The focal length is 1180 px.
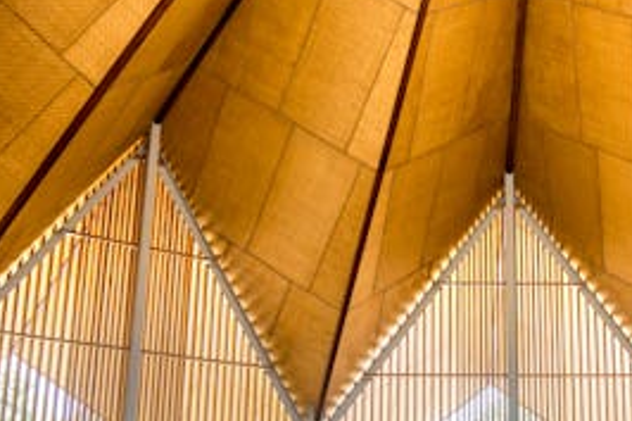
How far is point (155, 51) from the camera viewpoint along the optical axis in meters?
16.4

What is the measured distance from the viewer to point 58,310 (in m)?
17.9

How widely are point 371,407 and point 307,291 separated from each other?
2.36 m

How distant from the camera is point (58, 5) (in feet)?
48.0

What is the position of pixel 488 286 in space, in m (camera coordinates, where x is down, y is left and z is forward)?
(1.34, -3.02, 20.67)

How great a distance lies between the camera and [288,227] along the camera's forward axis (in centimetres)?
1926

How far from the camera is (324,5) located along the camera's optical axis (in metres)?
17.0

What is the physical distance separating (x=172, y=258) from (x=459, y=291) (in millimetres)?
5006

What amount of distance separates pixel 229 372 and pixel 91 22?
22.5 ft

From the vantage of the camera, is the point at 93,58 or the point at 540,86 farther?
the point at 540,86

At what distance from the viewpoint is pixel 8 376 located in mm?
17271

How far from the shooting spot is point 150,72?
17002mm

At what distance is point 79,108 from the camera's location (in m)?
15.9

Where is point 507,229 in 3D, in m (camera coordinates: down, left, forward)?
(0.34, -3.38, 20.81)

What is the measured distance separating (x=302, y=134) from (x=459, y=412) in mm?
5576

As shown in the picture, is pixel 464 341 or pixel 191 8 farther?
pixel 464 341

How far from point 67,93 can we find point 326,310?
20.2 feet

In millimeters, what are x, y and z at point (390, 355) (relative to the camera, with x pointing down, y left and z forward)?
(2509, -1297, 20527)

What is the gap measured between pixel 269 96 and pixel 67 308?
428 cm

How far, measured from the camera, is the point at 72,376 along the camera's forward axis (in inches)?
702
